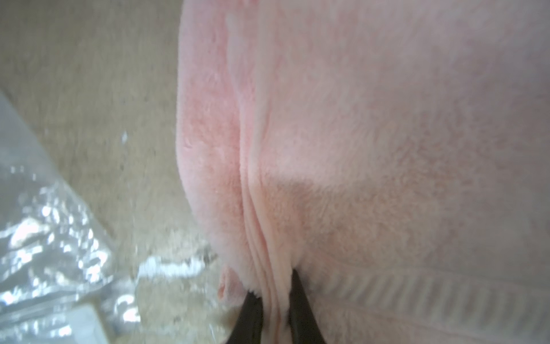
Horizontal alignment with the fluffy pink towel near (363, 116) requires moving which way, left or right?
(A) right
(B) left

A

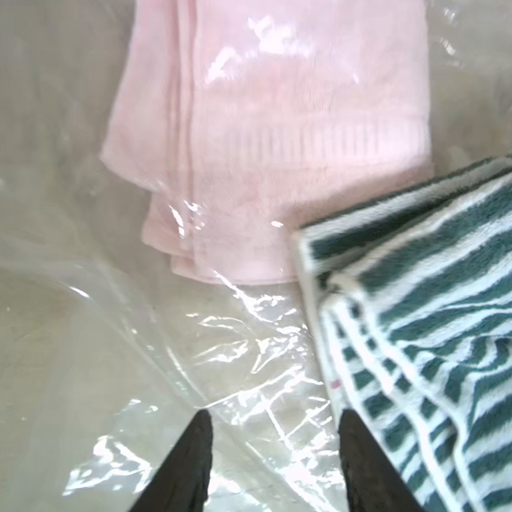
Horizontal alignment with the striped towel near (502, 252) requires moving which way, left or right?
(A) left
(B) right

B

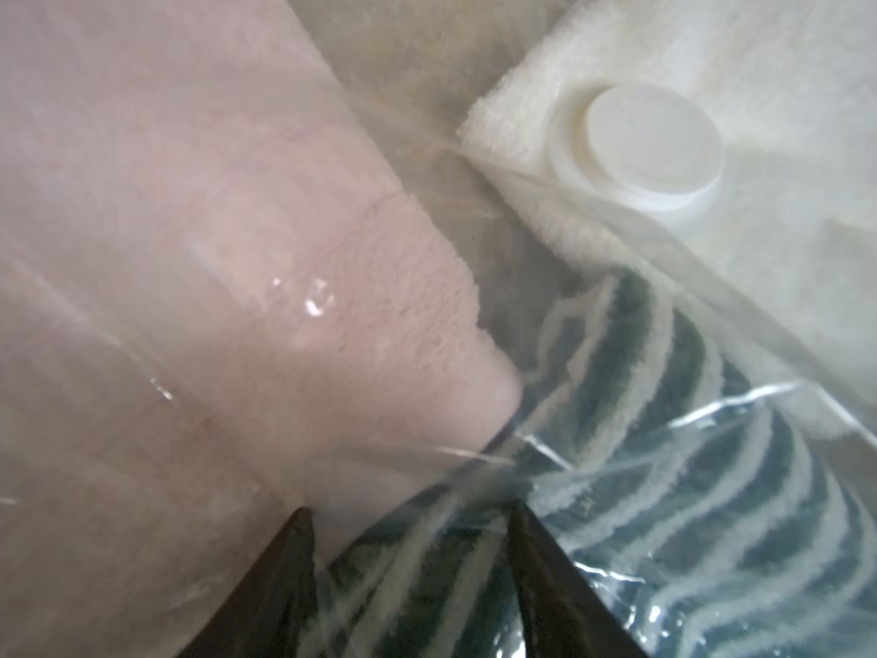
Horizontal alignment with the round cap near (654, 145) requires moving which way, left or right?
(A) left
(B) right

B

